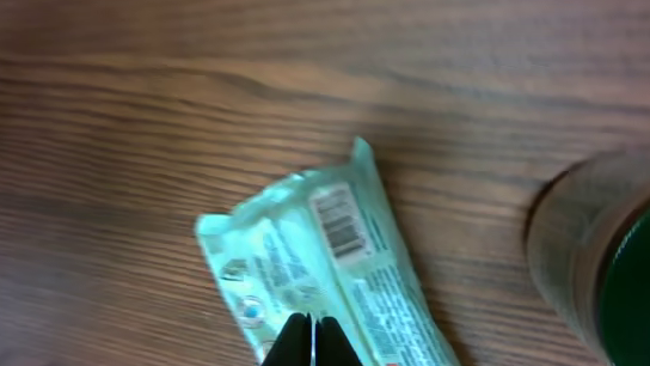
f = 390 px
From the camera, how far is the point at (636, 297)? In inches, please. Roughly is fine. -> 3 in.
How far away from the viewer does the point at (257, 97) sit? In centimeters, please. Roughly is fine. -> Approximately 17 cm.
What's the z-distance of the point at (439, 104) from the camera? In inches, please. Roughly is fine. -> The camera is 6 in from the point at (439, 104).
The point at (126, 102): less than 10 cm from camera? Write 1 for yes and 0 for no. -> 0
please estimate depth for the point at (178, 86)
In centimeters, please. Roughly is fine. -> Close to 18 cm.
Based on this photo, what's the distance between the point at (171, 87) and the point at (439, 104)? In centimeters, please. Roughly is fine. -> Close to 12 cm.
